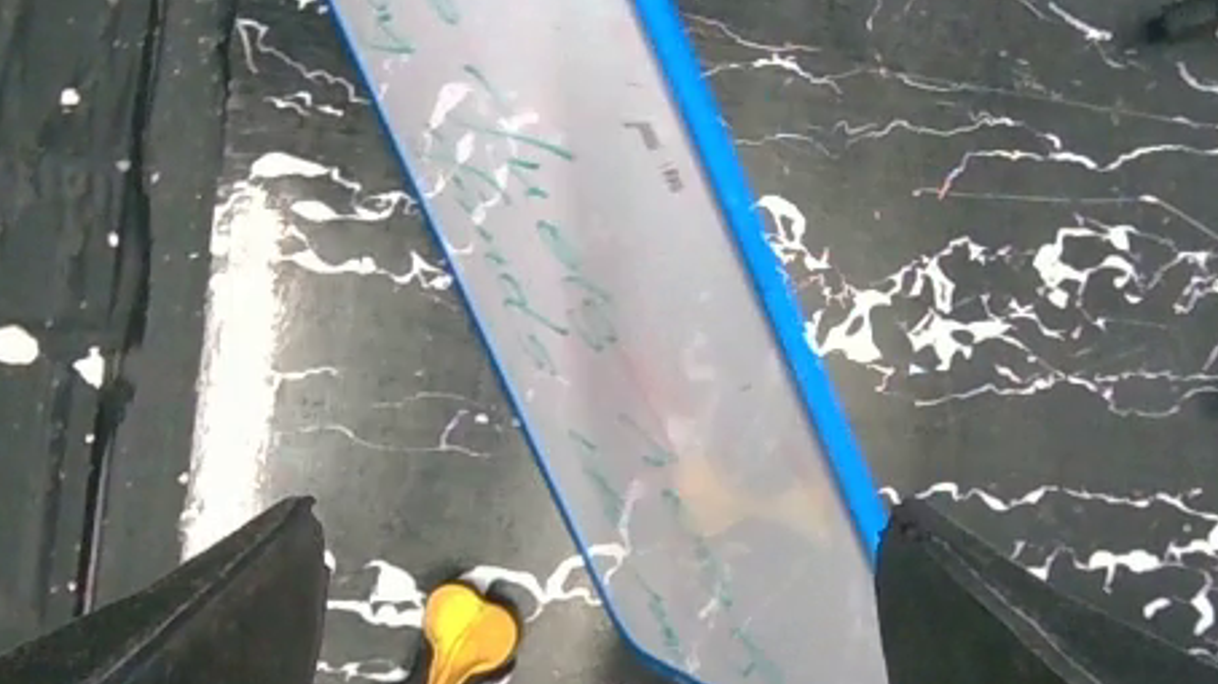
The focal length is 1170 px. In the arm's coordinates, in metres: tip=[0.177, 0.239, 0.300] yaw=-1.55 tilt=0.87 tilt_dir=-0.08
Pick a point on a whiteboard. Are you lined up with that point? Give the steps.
Whiteboard: pixel (500, 4)
Spot straight below the gripper: (496, 415)
Error right in the picture ~ -0.002 m
Error up in the picture ~ 0.106 m
Picture right, in the arm's axes = (cos(yaw), sin(yaw)) = (cos(-1.55), sin(-1.55)) = (0.021, -1.000)
Picture up, in the arm's axes = (-sin(yaw), cos(yaw)) = (1.000, 0.021)
Move = error right * picture right + error up * picture up = -0.002 * (0.021, -1.000) + 0.106 * (1.000, 0.021) = (0.106, 0.004) m
Goal = tip + move = (0.177, 0.239) + (0.106, 0.004) = (0.283, 0.243) m
Length of the move = sqrt(0.106**2 + 0.004**2) = 0.106 m
Lined up (within 0.02 m)? 0.106 >= 0.02, so no
